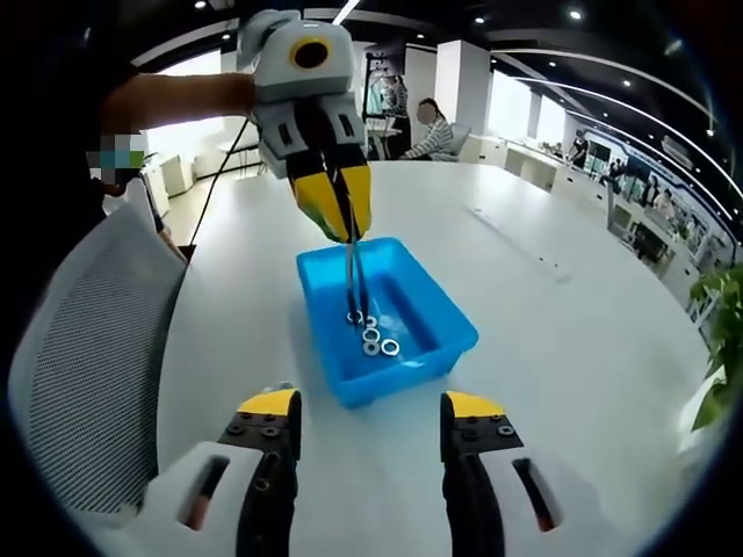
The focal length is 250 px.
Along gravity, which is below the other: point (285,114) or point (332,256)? Point (332,256)
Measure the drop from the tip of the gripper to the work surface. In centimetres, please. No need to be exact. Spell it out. Seven centimetres
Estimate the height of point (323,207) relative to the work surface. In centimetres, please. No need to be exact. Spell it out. Fourteen centimetres
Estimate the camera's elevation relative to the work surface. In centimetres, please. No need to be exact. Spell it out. Twenty centimetres
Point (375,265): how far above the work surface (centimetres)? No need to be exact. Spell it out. Two centimetres
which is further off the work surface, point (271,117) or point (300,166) Point (271,117)
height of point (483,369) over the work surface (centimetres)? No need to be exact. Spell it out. Zero centimetres
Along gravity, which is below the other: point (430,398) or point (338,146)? Point (430,398)
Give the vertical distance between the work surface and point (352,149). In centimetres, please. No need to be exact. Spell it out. Seventeen centimetres
